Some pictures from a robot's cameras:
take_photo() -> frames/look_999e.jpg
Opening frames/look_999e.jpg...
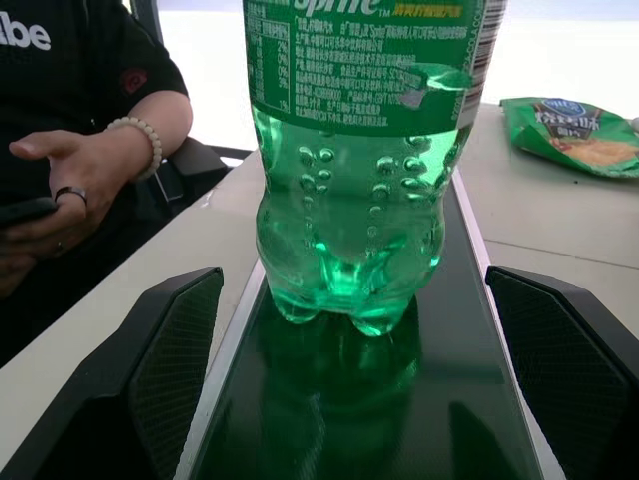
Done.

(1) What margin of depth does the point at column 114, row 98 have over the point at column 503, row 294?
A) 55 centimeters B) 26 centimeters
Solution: A) 55 centimeters
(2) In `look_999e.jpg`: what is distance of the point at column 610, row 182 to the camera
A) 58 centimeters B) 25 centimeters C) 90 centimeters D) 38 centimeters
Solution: D) 38 centimeters
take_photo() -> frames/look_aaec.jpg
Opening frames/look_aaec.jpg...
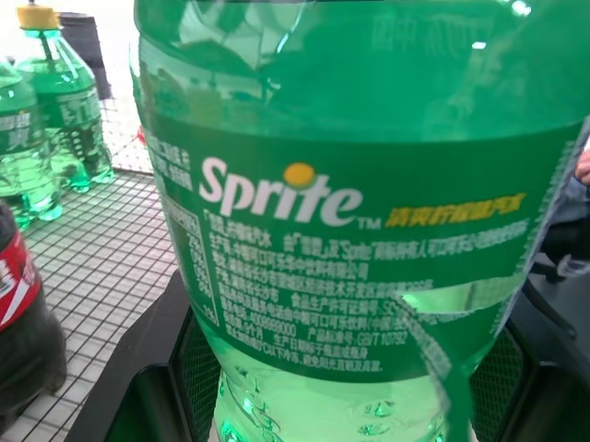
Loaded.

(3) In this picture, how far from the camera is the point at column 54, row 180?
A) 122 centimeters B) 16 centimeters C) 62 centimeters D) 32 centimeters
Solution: D) 32 centimeters
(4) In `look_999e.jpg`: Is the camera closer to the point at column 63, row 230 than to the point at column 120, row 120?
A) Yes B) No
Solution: A) Yes
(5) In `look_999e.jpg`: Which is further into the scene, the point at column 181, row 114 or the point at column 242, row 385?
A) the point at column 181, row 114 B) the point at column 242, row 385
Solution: A) the point at column 181, row 114
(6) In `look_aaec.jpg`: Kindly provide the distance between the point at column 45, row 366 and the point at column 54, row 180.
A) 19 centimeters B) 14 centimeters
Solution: A) 19 centimeters
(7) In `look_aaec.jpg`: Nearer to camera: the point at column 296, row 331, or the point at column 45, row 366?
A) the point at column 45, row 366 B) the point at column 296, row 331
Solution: B) the point at column 296, row 331
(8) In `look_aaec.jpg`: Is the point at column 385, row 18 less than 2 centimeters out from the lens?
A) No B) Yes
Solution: A) No
